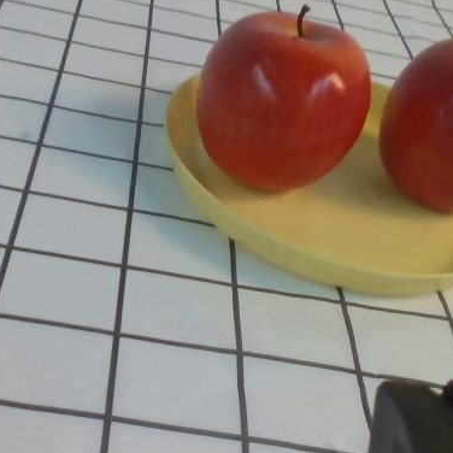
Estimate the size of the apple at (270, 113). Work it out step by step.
Real size ≈ 7.9 cm
Edge pixels: (230, 174), (328, 26)
Size in pixels = √((328 − 230)² + (174 − 26)²) = 178 px
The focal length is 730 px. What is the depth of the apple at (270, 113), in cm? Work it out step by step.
Depth = focal length × real size ÷ size in pixels = 730 × 7.9 ÷ 178 = 32.4 cm
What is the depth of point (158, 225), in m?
0.33
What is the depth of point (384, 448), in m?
0.10
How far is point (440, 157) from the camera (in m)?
0.34
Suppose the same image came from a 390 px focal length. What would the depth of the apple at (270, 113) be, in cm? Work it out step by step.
Depth = focal length × real size ÷ size in pixels = 390 × 7.9 ÷ 178 = 17.3 cm
